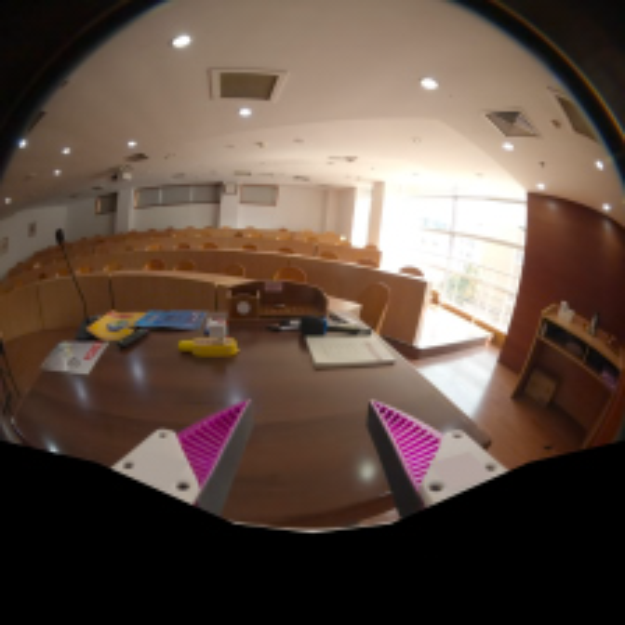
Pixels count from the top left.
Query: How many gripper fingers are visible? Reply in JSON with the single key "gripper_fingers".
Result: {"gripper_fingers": 2}
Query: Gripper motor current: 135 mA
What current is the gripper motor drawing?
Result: The gripper motor is drawing 135 mA.
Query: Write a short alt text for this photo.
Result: A fisheye view over a brown desk with papers and small items on it, facing rows of wooden seating in a lecture hall.
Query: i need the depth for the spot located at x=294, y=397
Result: 0.54 m
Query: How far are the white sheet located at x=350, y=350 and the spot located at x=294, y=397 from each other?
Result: 0.29 m
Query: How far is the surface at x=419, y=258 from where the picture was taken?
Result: 5.19 m
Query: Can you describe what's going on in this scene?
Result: A gripper is held over a shiny brown desk at the front of a lecture hall, with papers, a yellow object and a thin microphone on the desk. Rows of curved wooden benches stretch out behind it, and bright daylight comes through large windows on the right. No people can be seen.
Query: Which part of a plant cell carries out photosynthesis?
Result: The chloroplast
